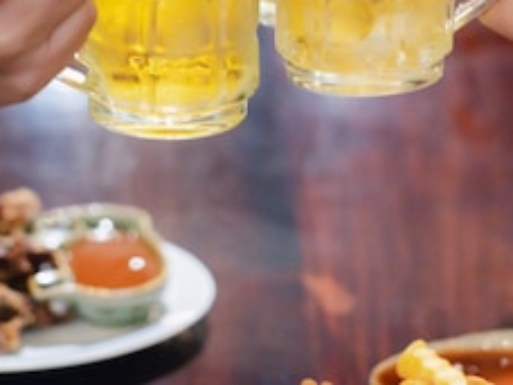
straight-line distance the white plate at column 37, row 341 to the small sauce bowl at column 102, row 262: 6 centimeters
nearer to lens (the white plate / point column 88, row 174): The white plate
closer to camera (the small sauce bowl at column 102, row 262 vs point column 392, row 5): Point column 392, row 5
